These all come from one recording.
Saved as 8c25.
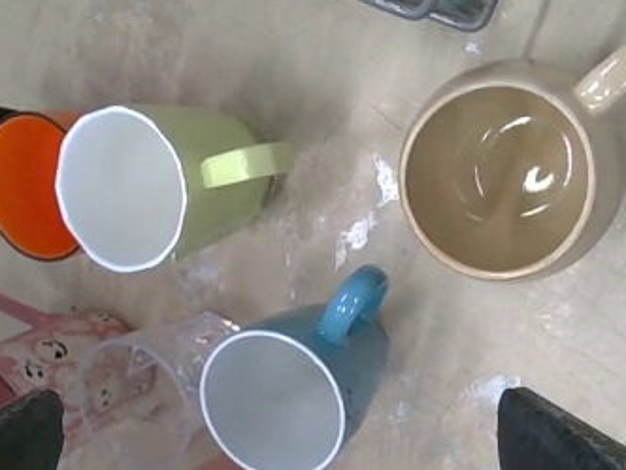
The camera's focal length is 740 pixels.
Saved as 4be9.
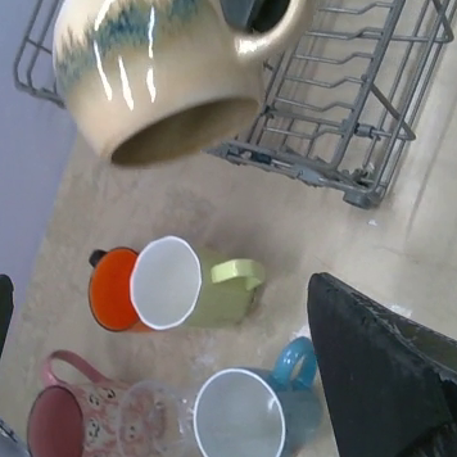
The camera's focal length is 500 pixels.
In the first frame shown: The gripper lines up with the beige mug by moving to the right.
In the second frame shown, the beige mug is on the left.
